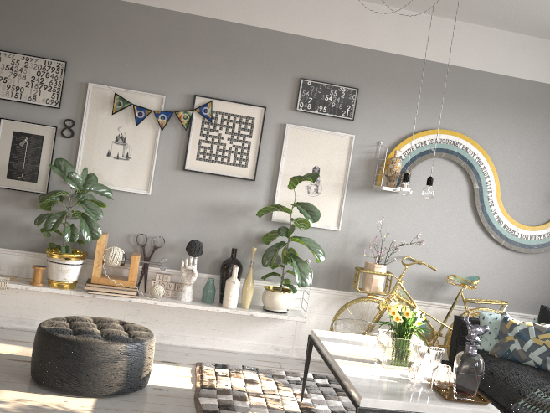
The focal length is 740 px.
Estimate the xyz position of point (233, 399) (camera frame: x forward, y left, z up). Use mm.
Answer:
(4776, 257, -1226)

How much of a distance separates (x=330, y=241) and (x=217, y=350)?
127cm

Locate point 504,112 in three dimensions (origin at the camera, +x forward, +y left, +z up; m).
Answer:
(6.26, -1.98, 0.81)

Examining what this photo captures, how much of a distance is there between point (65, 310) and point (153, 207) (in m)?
1.04

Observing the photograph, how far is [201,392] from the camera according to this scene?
484 centimetres

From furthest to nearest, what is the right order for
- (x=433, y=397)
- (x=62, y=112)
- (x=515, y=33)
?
(x=515, y=33) → (x=62, y=112) → (x=433, y=397)

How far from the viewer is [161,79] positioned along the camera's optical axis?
5916 millimetres

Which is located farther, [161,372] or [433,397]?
[161,372]

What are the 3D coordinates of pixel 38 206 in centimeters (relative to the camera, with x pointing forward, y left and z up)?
(587, 181, 0)

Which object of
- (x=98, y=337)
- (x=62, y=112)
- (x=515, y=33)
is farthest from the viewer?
(x=515, y=33)

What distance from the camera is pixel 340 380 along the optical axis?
12.7 feet

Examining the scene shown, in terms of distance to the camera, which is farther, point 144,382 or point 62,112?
point 62,112

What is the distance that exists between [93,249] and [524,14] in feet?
12.6

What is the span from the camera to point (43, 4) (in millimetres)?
5784

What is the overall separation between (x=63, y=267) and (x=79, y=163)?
82cm

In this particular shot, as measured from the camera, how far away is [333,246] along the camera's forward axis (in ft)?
20.2

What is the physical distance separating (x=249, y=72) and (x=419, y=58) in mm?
1436

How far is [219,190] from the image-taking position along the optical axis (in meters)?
6.03

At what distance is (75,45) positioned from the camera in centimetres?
583

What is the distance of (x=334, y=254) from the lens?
617 centimetres

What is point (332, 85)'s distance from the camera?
605 centimetres

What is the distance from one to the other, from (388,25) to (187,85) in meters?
1.73

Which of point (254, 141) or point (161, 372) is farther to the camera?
point (254, 141)
